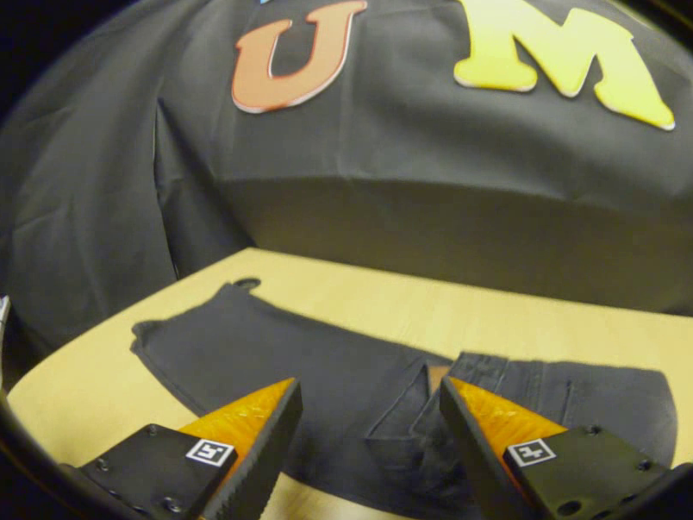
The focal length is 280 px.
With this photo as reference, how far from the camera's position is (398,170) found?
15.12 inches

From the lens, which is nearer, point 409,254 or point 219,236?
point 409,254

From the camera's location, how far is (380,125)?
0.365 m

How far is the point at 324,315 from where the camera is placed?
0.393 meters

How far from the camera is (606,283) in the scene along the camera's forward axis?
30.1 cm

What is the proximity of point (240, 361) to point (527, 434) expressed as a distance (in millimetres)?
280

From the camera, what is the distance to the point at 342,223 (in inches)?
18.77

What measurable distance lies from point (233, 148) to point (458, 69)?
442 millimetres

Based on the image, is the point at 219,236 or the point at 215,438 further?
the point at 219,236

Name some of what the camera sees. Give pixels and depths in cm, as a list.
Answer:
- worktop (552, 322): 31.1 cm
- jeans (336, 386): 24.1 cm

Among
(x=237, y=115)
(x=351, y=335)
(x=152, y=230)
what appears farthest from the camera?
(x=152, y=230)

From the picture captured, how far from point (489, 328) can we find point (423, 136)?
320 mm

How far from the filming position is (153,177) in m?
0.550

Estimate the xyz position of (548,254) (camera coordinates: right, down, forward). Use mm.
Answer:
(306, -13, 339)

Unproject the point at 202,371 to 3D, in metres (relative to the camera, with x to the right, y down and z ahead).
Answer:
(-0.160, 0.133, 0.249)

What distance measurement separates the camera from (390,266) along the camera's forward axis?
491 mm

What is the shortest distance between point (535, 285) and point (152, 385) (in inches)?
22.28

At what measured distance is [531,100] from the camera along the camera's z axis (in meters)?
0.252
